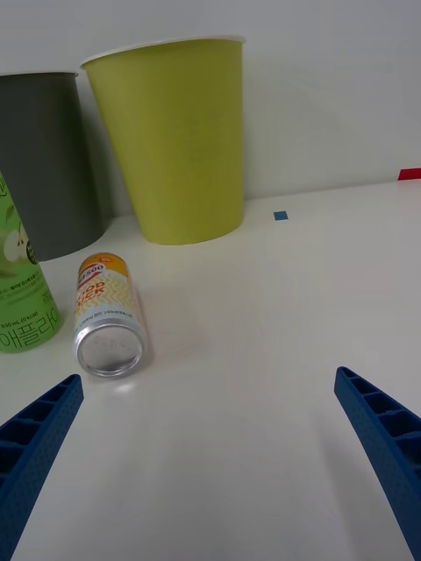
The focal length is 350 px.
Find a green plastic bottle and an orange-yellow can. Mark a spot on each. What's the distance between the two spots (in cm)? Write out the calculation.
Green plastic bottle: pixel (28, 312), depth ≈ 29.4 cm
Orange-yellow can: pixel (109, 326), depth ≈ 23.7 cm
Gap across the image ≈ 8.6 cm
Depth gap = 29.4 - 23.7 = 5.7 cm
Distance = √(gap across the image² + depth gap²) = √(8.6² + 5.7²) = 10.3 cm
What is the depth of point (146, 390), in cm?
24.5
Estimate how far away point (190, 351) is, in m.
0.274
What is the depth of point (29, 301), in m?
0.292
